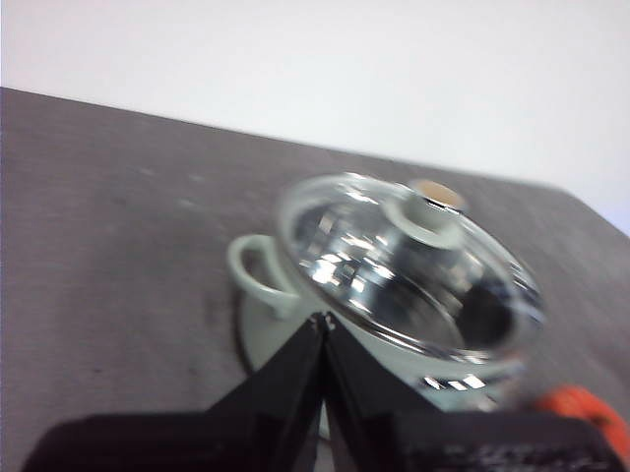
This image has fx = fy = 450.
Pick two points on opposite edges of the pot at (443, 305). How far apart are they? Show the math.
True size ≈ 25.8 cm
Opposite edges: (229, 250), (542, 319)
Size in pixels = √((542 - 229)² + (319 - 250)²) = 321 px
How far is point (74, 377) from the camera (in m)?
0.34
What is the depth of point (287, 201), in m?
0.38
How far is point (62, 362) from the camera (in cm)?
34.9
